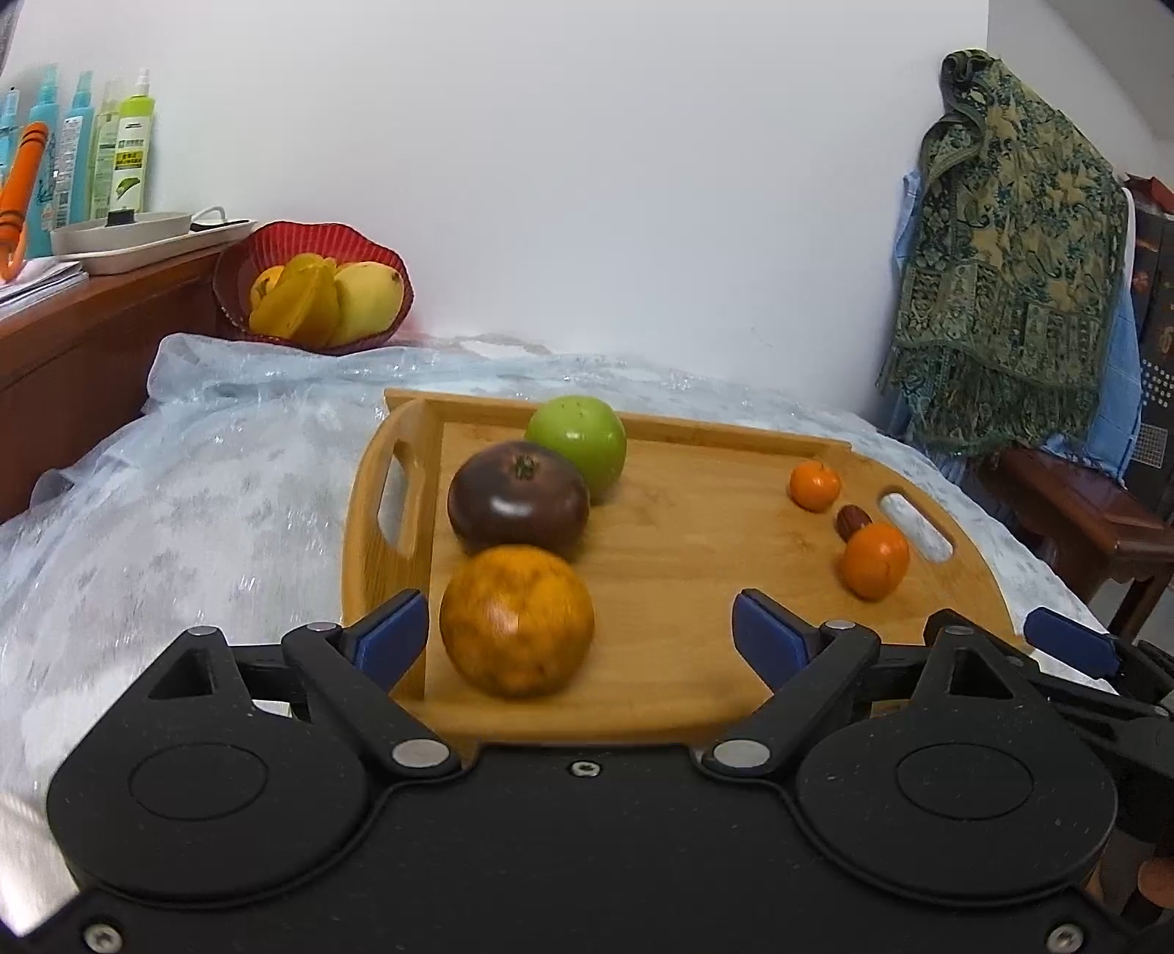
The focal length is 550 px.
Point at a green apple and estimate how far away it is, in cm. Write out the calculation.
Location: (580, 428)
Opposite edges: (546, 403), (621, 472)
Size in pixels = sqrt((621 - 546)^2 + (472 - 403)^2) = 102 px
Physical size: about 5.5 cm
Distance from the camera = focal length * physical size / size in pixels = 550 * 5.5 / 102 = 29.7 cm
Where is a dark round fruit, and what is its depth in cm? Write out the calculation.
Location: (515, 492)
Opposite edges: (448, 493), (588, 498)
Size in pixels = sqrt((588 - 448)^2 + (498 - 493)^2) = 140 px
Physical size: about 6.4 cm
Distance from the camera = focal length * physical size / size in pixels = 550 * 6.4 / 140 = 25.1 cm
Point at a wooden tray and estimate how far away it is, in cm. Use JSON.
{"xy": [698, 521], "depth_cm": 31.9}
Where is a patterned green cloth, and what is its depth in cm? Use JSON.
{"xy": [1012, 269], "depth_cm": 63.2}
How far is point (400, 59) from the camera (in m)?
0.51
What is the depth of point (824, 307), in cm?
74.7
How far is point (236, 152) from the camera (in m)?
0.52
